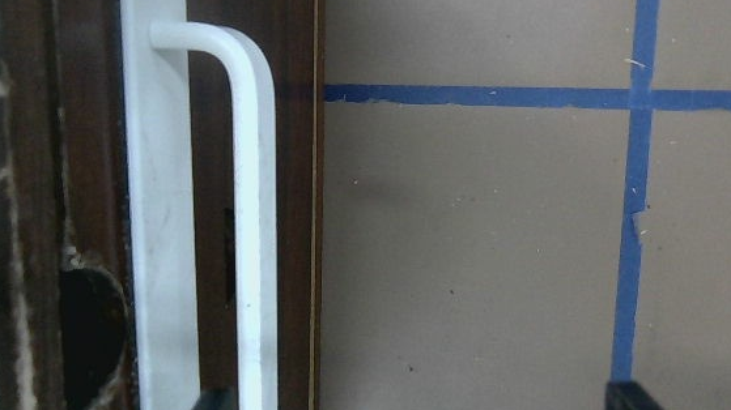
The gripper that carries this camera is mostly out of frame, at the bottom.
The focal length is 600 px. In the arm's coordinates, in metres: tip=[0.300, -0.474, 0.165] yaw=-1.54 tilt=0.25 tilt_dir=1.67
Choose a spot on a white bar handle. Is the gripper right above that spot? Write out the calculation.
White bar handle: at (157, 35)
Going straight down, the gripper lands at: (474, 252)
Error right in the picture ≈ -0.070 m
Error up in the picture ≈ 0.098 m
Picture right, in the arm's axes = (cos(yaw), sin(yaw)) = (cos(-1.54), sin(-1.54)) = (0.031, -1.000)
Picture up, in the arm's axes = (-sin(yaw), cos(yaw)) = (1.000, 0.031)
Move = error right × picture right + error up × picture up = -0.070 × (0.031, -1.000) + 0.098 × (1.000, 0.031) = (0.096, 0.073) m
Target = tip + move = (0.300, -0.474) + (0.096, 0.073) = (0.396, -0.401) m
Distance to move = √(0.096² + 0.073²) = 0.121 m
Lined up (within 0.02 m)? 0.121 ≥ 0.02, so no
